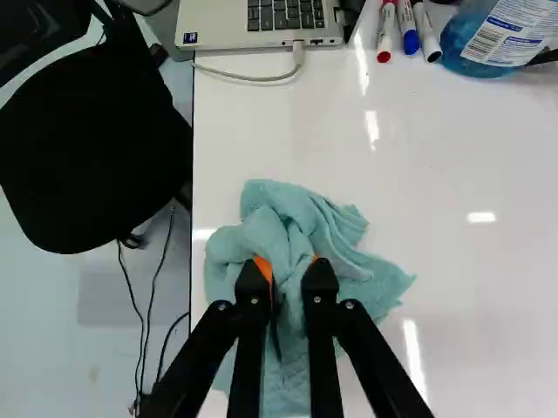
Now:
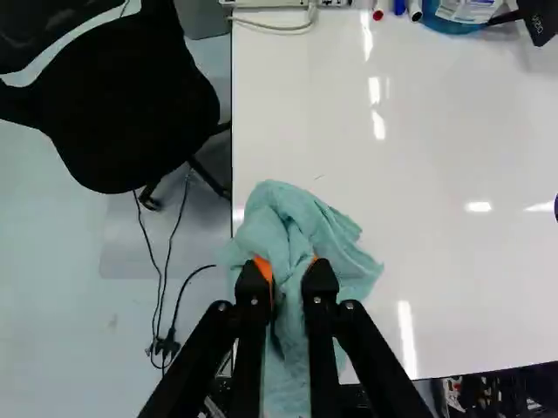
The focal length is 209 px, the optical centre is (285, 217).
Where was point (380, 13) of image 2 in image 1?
[386, 54]
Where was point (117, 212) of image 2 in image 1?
[95, 255]
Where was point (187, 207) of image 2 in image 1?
[172, 244]
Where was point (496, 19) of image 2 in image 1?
[533, 61]
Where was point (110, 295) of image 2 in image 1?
[89, 345]
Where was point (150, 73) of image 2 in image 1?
[114, 115]
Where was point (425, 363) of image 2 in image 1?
out of view
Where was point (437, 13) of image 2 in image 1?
[463, 54]
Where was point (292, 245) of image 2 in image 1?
moved
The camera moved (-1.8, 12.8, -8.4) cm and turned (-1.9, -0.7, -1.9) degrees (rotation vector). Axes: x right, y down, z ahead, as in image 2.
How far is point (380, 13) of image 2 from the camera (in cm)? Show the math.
Match in image 1: (386, 54)
Lens distortion: too large to triangulate
Depth: about 33.5 cm
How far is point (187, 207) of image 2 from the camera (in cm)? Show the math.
Match in image 1: (172, 244)
Lens distortion: small
With the camera's turn undone = (172, 244) rotated by (1.9, 0.7, 1.9) degrees = (175, 233)
Disparity in y = 233 - 207 = 26 px
Pixels from centre = 233 - 217 = 16 px
Depth = (focal length * move down - pixels from centre * move ahead) / disparity = (209 * 12.8 - 16 * (-8.4)) / 26 = (2675.2 - (-134.4)) / 26 = 2809.6 / 26 = 108.1 cm
